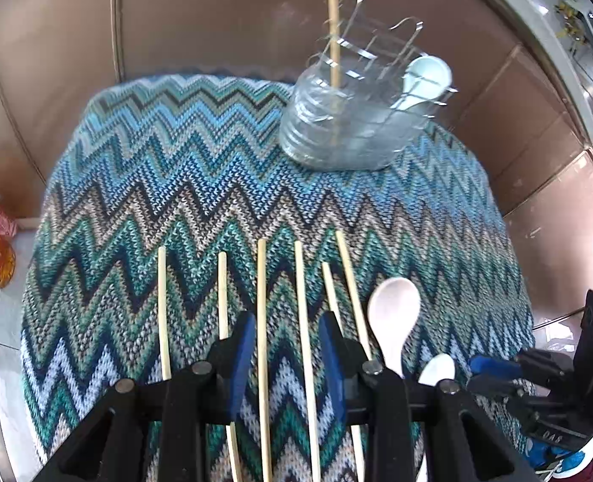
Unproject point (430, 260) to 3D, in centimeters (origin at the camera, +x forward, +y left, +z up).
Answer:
(24.6, -14.0, -1.9)

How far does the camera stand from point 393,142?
0.237 meters

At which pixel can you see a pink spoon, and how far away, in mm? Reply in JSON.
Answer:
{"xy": [393, 312], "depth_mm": 191}

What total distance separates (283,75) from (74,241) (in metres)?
0.323

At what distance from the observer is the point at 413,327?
8.14 inches

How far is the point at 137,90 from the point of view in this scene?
24.0 cm

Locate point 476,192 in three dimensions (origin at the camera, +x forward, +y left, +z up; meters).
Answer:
(0.323, -0.273, 0.075)

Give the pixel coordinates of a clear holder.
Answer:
(351, 134)

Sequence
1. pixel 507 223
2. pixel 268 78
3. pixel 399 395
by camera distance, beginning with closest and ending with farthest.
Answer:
1. pixel 399 395
2. pixel 268 78
3. pixel 507 223

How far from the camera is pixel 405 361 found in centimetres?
19.1

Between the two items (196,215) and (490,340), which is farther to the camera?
(490,340)

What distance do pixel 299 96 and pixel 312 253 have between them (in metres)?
0.131

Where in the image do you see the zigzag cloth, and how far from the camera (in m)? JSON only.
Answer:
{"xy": [206, 185], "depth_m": 0.208}

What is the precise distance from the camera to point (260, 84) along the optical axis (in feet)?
0.977

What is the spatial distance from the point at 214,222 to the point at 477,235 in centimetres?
32.3

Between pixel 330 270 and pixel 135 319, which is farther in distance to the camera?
pixel 330 270

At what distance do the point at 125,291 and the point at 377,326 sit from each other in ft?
0.618

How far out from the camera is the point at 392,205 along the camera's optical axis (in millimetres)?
260

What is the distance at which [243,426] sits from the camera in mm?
139

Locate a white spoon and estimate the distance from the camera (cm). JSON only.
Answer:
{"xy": [436, 370], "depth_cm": 18.0}

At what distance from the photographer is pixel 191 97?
25.5cm
